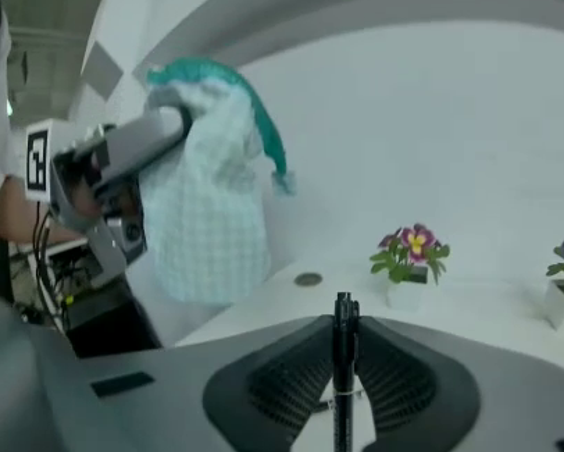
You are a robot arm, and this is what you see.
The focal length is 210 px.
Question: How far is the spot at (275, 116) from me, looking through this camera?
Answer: Approx. 52.9 centimeters

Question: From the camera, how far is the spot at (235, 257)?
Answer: Approx. 14.8 centimeters

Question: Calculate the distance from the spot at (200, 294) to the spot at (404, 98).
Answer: Approx. 46.8 centimeters

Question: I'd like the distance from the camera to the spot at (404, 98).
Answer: Approx. 33.3 centimeters

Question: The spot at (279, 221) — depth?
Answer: Approx. 62.1 centimeters

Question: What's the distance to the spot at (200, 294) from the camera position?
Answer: Approx. 15.3 centimeters

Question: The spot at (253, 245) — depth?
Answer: Approx. 15.0 centimeters

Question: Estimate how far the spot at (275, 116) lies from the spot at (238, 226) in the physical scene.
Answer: Approx. 48.3 centimeters

